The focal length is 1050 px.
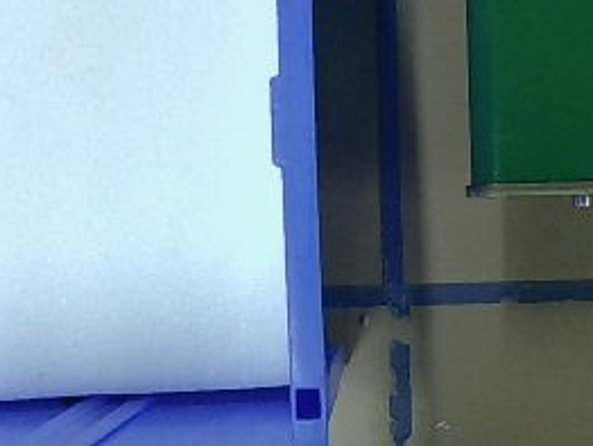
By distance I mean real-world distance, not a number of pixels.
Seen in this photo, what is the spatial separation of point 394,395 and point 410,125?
12.6cm

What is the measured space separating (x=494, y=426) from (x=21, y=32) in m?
0.277

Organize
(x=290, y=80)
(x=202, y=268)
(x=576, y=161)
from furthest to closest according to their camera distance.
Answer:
(x=202, y=268), (x=576, y=161), (x=290, y=80)

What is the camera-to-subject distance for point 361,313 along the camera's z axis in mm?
489

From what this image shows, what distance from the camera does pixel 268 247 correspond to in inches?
18.09

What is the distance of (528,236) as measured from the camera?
0.482 meters

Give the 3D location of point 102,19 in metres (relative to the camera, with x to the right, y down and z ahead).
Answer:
(-0.084, -0.089, 0.468)

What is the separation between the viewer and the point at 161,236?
1.522 ft

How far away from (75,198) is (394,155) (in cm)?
14.5

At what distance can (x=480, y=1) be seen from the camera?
1.371 ft

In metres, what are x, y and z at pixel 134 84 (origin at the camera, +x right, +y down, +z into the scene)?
(-0.070, -0.060, 0.467)

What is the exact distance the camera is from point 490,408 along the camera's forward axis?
19.00 inches

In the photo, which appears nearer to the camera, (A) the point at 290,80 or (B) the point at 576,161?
(A) the point at 290,80

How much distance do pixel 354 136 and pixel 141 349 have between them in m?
0.137

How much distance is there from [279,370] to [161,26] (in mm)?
159

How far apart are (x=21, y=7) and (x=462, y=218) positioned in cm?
21.7

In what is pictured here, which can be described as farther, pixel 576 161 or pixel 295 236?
pixel 576 161

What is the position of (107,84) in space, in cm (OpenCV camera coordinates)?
(-8.2, -6.0, 46.8)

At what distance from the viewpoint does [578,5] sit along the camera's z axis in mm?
409

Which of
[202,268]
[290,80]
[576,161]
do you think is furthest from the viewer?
[202,268]

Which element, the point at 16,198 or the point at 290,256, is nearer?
the point at 290,256

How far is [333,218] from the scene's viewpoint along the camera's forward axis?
0.490m

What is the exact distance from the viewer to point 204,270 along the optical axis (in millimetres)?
462
